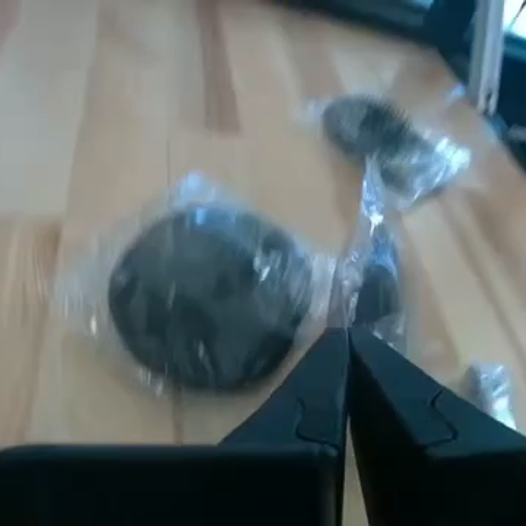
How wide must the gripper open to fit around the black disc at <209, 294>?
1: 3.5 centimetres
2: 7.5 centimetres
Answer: 2
